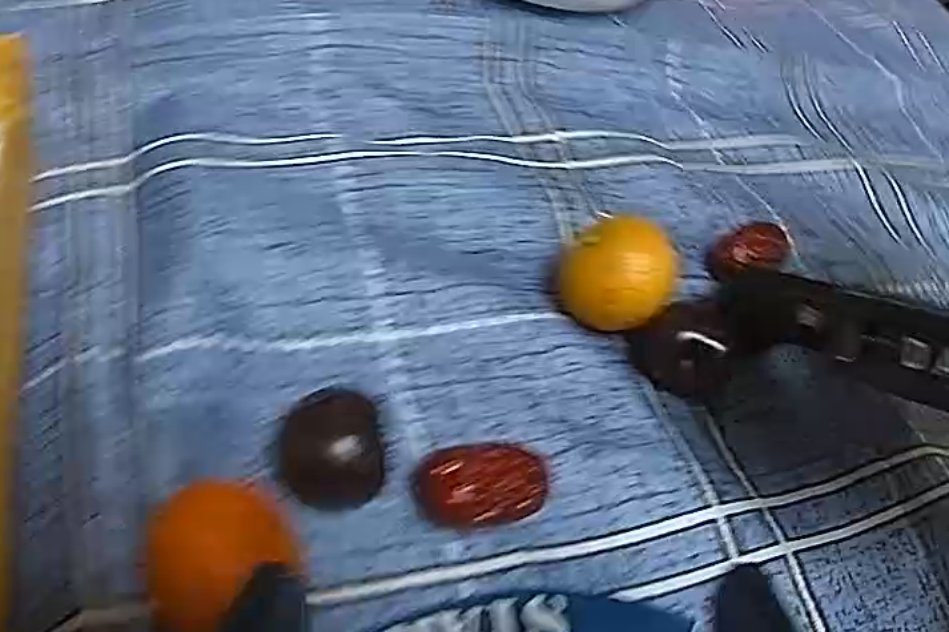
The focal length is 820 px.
Keeping the dark plum visible while masking the red date, from which side of the image should a card slide in: left or right? Answer: right
Would a gripper moving from the red date to the dark plum need to go rightward in the frame? Answer: no
